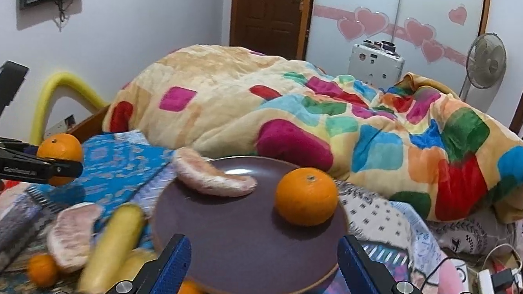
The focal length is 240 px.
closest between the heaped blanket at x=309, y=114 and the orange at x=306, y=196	The orange.
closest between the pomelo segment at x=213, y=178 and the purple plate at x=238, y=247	The purple plate.
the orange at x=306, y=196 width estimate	6.2 centimetres.
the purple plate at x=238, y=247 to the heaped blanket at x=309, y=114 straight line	42.8 centimetres.
